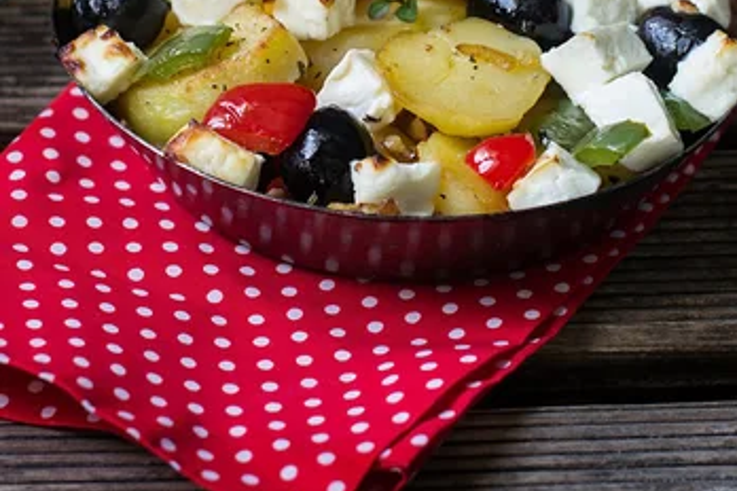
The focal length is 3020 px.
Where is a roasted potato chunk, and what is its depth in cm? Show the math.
Pixel: (208, 83)
Edges: (128, 125), (291, 34)
Size in pixels = √((291 - 128)² + (125 - 34)²) = 187 px
Physical size ≈ 4.8 cm
Depth = focal length · physical size / size in pixels = 3020 · 4.8 / 187 = 77.5 cm
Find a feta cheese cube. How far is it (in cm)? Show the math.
Pixel: (596, 60)
Edges: (549, 73), (642, 43)
Size in pixels = √((642 - 549)² + (73 - 43)²) = 98 px
Physical size ≈ 2.5 cm
Depth = focal length · physical size / size in pixels = 3020 · 2.5 / 98 = 77.0 cm
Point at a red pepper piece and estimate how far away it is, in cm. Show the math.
Pixel: (261, 115)
Edges: (204, 121), (314, 106)
Size in pixels = √((314 - 204)² + (121 - 106)²) = 111 px
Physical size ≈ 2.8 cm
Depth = focal length · physical size / size in pixels = 3020 · 2.8 / 111 = 76.2 cm
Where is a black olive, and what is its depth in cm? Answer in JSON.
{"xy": [522, 3], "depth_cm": 81.2}
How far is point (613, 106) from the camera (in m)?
0.77
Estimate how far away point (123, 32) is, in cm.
80.4
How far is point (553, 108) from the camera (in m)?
0.79
